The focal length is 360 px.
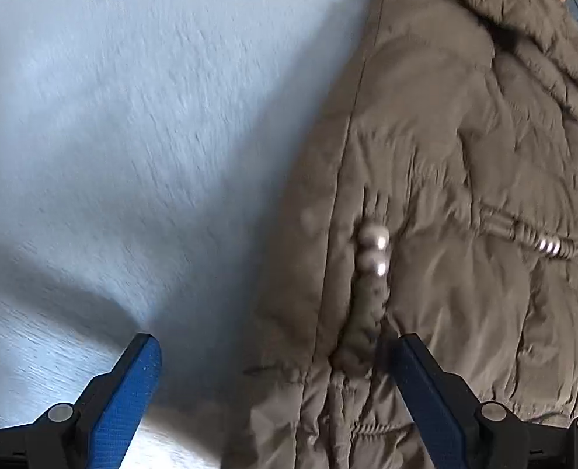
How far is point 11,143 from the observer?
0.398ft

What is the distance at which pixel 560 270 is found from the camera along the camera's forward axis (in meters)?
0.18

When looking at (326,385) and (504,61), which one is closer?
(326,385)

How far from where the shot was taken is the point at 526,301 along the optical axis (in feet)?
0.52

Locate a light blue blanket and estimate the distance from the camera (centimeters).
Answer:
(58, 115), 13.2 centimeters

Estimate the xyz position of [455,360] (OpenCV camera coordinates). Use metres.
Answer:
(0.070, 0.052, 0.132)

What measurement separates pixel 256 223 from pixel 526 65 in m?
0.27

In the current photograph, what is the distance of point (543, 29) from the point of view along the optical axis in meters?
0.23

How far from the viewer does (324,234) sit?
0.432 feet

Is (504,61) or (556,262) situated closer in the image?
(556,262)

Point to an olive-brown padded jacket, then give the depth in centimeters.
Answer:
[484, 215], 15.9 centimeters

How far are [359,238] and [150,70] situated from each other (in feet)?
0.41

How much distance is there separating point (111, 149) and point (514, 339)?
208mm

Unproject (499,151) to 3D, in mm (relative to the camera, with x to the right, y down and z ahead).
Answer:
(118, -47, 173)

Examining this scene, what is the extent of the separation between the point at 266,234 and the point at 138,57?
110 millimetres

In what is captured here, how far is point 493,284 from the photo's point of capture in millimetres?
150

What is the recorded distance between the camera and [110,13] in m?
0.15

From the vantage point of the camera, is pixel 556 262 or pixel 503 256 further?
pixel 556 262

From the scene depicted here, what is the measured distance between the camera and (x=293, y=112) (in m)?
0.17
